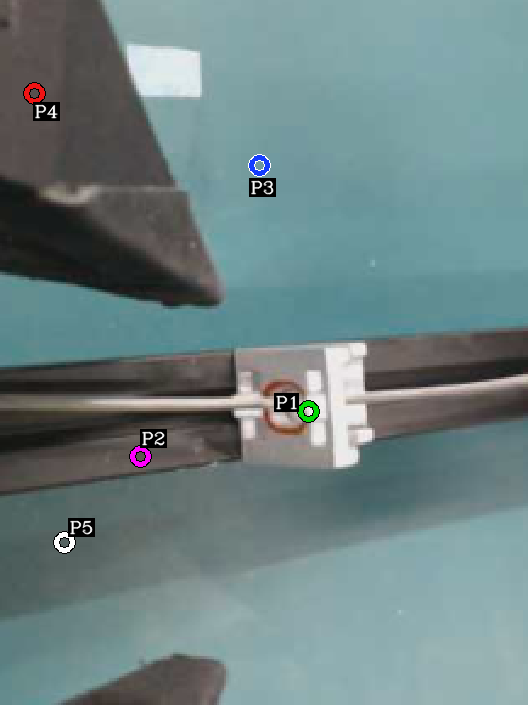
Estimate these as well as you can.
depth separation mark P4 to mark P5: 13.3 centimetres.
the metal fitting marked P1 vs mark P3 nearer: The metal fitting marked P1.
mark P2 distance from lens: 18.1 centimetres.
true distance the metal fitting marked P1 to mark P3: 8.7 centimetres.
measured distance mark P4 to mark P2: 10.8 centimetres.
